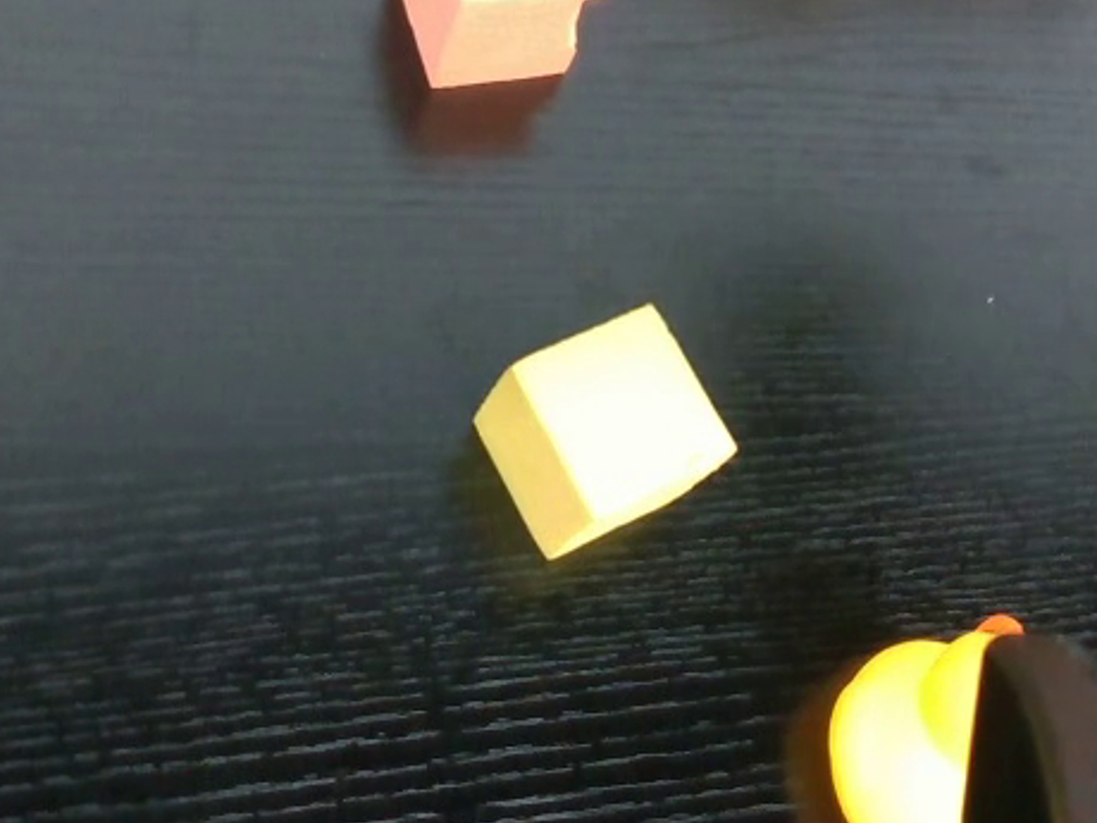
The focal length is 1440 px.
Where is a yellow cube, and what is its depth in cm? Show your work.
Location: (597, 428)
Edges: (505, 478), (695, 379)
Size in pixels = sqrt((695 - 505)^2 + (478 - 379)^2) = 214 px
Actual size: about 4.8 cm
Distance from the camera = focal length * actual size / size in pixels = 1440 * 4.8 / 214 = 32.3 cm
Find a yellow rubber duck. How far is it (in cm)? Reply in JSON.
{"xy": [900, 731], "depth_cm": 30.4}
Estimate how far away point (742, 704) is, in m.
0.318
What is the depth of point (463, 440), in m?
0.326
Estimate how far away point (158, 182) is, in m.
0.332
